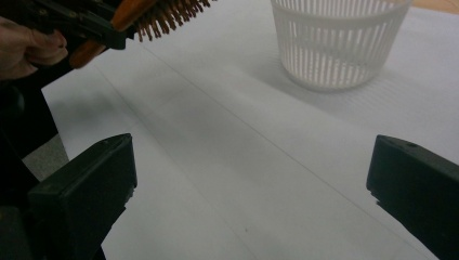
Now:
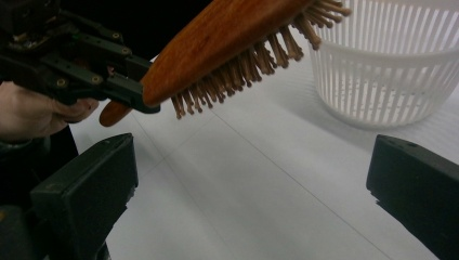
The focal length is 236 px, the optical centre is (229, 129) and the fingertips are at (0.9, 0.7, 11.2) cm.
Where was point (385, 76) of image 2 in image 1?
[333, 38]
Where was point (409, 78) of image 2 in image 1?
[351, 41]
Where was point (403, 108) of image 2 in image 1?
[348, 71]
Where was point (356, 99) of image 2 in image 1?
[311, 63]
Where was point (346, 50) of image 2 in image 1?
[304, 16]
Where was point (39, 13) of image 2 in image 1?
out of view
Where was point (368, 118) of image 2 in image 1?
[321, 81]
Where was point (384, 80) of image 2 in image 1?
[332, 43]
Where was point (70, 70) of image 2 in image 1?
[50, 5]
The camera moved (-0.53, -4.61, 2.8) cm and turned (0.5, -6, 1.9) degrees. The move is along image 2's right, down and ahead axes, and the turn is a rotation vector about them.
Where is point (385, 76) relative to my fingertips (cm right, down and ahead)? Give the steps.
Match in image 1: (333, 38)
Lens distortion: small
Without the rotation = (333, 38) rotated by (-0.5, 6, -1.9) degrees = (360, 32)
Parallax in y = 32 − 76 = -44 px
Pixels from centre = 32 − 129 = -97 px
Depth = (focal length × move down − pixels from centre × move ahead) ÷ parallax = (236 × (-4.61) − (-97) × 2.8) ÷ (-44) = (-1087.96 − (-271.6)) ÷ (-44) = -816.36 ÷ (-44) = 18.6 cm
Right of the camera ≈ 12.5 cm
Down from the camera ≈ -4.2 cm
From the fingertips = (right, down, depth) − fingertips = (12.5, -4.2, 18.6) − (0.9, 0.7, 11.2) = (11.6, -4.9, 7.4) cm
Is that point where the fingertips would close? no
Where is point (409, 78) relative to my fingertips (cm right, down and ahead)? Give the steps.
Match in image 1: (351, 41)
Lens distortion: small
Without the rotation = (351, 41) rotated by (-0.5, 6, -1.9) degrees = (381, 33)
Parallax in y = 33 − 78 = -45 px
Pixels from centre = 33 − 129 = -96 px
Depth = (focal length × move down − pixels from centre × move ahead) ÷ parallax = (236 × (-4.61) − (-96) × 2.8) ÷ (-45) = (-1087.96 − (-268.8)) ÷ (-45) = -819.16 ÷ (-45) = 18.2 cm
Right of the camera ≈ 14.1 cm
Down from the camera ≈ -4.0 cm
From the fingertips = (right, down, depth) − fingertips = (14.1, -4.0, 18.2) − (0.9, 0.7, 11.2) = (13.2, -4.7, 7.0) cm
Is that point where the fingertips would close? no
